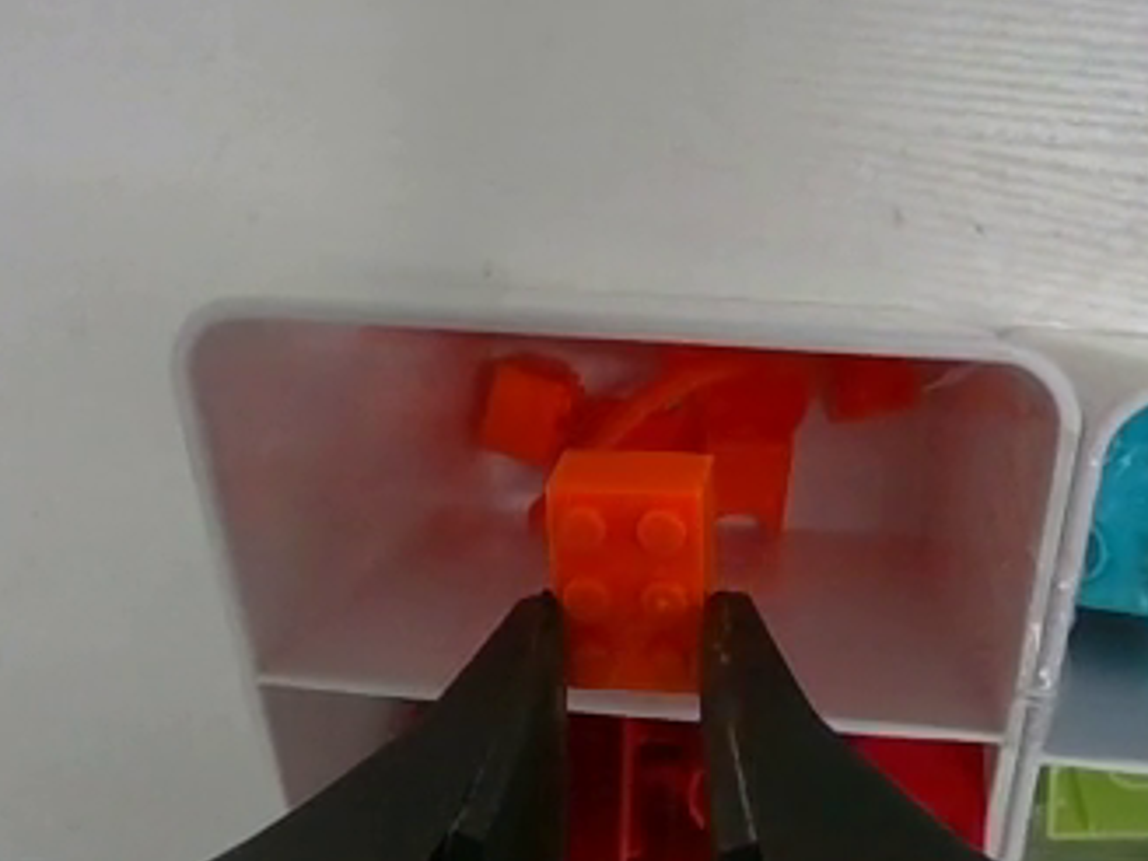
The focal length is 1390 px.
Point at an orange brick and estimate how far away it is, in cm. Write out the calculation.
Location: (631, 516)
Edge pixels: (630, 453), (630, 687)
Span in pixels = 687 - 453 = 234 px
True span: about 2.5 cm
Distance = focal length * true span / span in pixels = 1390 * 2.5 / 234 = 14.9 cm
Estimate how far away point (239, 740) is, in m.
0.296
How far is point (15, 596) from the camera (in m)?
0.297
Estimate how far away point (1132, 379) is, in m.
0.269
